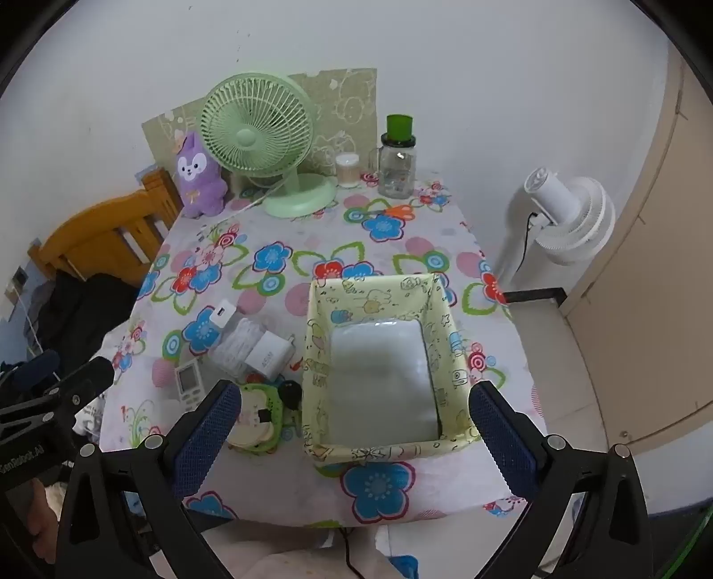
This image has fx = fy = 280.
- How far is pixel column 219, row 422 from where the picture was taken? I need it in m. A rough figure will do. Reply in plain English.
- About 0.09 m.
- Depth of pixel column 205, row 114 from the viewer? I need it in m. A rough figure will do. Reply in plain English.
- It's about 0.33 m away.
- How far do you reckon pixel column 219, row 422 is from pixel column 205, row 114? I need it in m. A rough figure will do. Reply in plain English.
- I'd say 0.49 m.
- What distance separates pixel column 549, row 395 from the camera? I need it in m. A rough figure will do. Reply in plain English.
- 0.96 m or so.
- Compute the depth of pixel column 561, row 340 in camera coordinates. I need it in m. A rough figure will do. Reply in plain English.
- Its depth is about 1.10 m.
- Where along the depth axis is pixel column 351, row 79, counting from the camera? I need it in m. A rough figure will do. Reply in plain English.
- About 0.46 m from the camera.
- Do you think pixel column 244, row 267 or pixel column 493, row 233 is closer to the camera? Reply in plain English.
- The closer one is pixel column 244, row 267.
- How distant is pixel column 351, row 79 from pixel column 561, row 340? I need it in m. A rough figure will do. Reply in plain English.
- Approximately 1.42 m.
